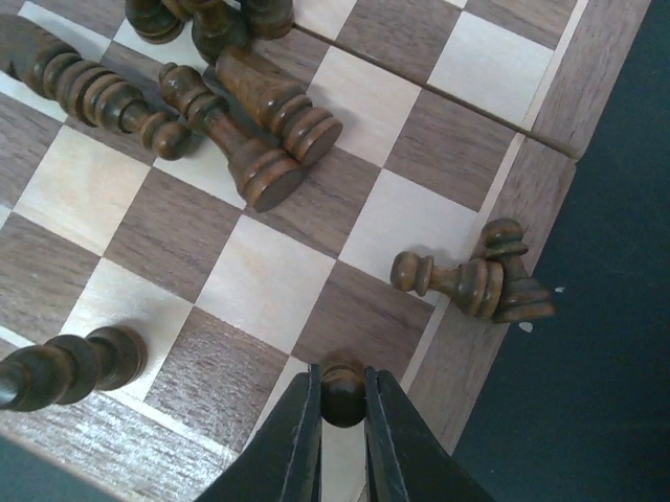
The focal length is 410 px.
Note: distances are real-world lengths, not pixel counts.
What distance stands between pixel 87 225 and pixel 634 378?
18.2 centimetres

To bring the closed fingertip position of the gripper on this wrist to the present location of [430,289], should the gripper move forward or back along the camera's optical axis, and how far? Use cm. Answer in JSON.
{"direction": "forward", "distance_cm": 2.0}

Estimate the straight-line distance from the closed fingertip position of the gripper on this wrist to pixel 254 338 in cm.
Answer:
3.2

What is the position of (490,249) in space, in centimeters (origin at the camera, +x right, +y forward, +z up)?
(4.3, 11.0, 0.1)

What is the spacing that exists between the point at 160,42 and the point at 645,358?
18.8cm

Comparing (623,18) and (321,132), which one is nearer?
(321,132)

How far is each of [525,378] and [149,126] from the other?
14.0cm

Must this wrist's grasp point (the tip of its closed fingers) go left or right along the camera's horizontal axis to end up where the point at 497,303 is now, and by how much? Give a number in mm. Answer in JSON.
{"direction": "right", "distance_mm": 38}

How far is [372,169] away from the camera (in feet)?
0.393

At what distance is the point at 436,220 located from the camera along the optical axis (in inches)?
4.65

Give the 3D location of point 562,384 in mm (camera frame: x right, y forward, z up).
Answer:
(78, 137, -45)

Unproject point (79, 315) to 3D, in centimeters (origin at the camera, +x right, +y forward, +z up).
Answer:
(-7.2, 11.5, -1.8)

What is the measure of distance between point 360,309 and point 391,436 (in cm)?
5.5

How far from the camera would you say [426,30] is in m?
0.125

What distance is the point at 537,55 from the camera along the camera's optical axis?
0.124 metres

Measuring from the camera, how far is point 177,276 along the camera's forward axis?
0.117m

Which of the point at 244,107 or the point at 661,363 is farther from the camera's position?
the point at 661,363

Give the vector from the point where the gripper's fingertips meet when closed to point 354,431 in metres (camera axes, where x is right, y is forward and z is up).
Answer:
(0.004, 0.016, -0.016)

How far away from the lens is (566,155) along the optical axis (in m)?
0.121

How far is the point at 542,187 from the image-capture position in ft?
0.390

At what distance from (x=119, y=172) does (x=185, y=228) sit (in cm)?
2.7

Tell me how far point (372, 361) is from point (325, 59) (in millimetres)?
90

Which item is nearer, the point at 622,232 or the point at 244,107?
the point at 244,107

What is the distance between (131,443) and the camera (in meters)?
0.111

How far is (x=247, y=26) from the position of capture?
0.119m
